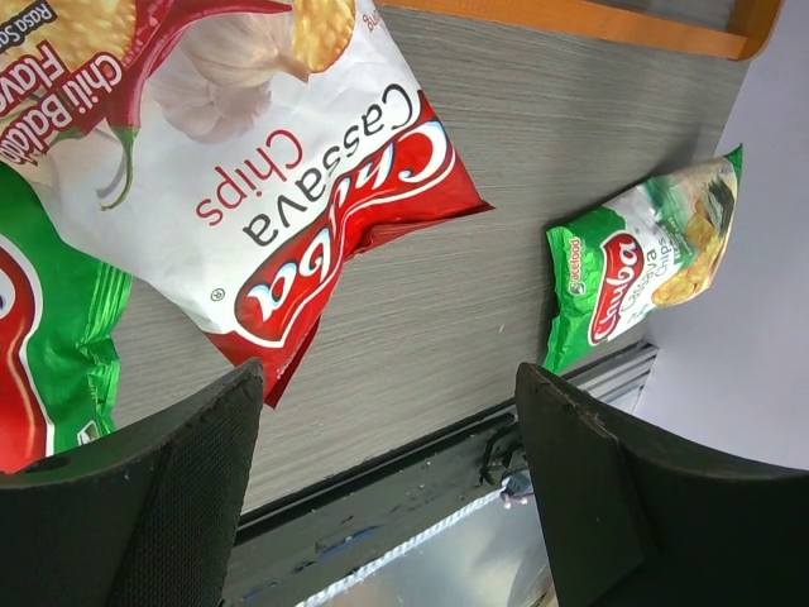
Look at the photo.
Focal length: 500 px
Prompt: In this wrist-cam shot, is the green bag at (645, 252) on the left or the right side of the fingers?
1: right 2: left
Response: 1

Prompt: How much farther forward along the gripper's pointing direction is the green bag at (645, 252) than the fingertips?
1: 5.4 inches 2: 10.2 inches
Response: 2

